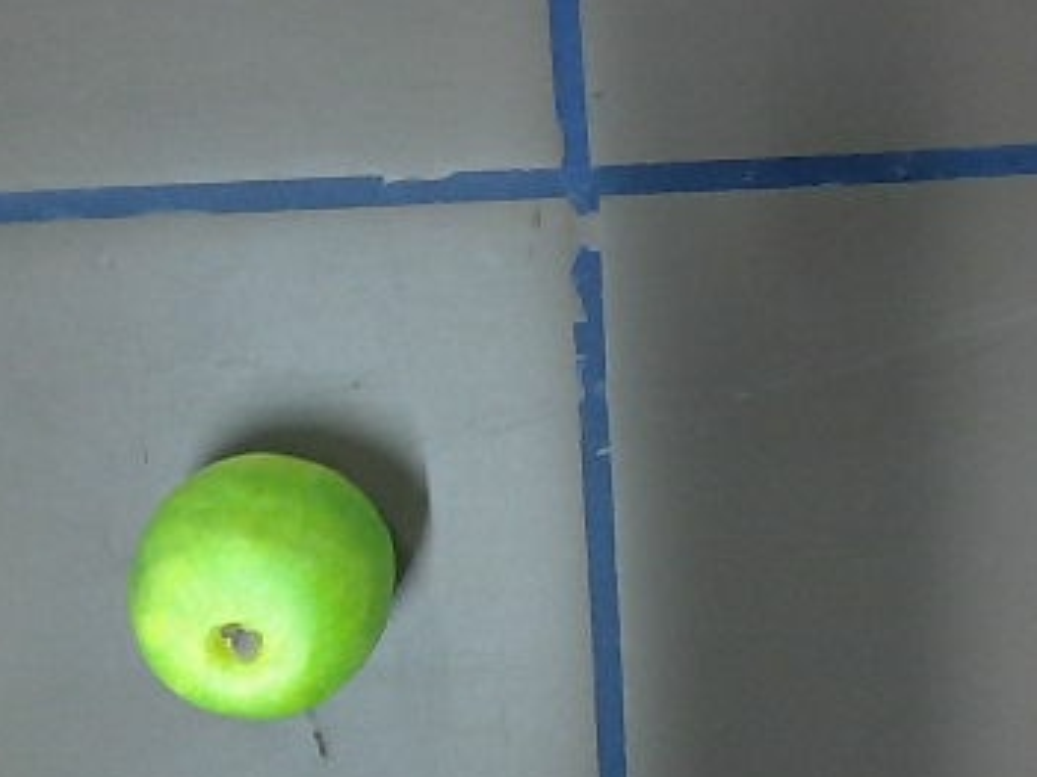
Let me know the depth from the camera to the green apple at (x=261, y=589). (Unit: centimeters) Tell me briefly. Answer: Around 39.9 centimetres.
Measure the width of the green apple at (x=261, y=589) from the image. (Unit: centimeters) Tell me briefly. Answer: Looks like 7.5 centimetres.
